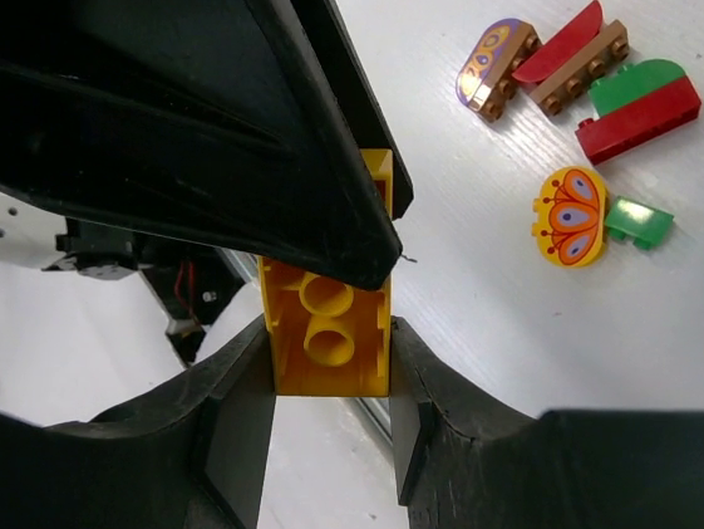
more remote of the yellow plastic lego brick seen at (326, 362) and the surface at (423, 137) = The surface at (423, 137).
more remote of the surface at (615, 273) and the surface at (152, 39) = The surface at (615, 273).
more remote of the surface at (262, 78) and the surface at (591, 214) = The surface at (591, 214).
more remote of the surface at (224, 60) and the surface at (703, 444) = The surface at (224, 60).
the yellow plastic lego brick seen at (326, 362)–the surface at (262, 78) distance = 7.7 cm.
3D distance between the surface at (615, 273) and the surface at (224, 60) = 30.7 cm.
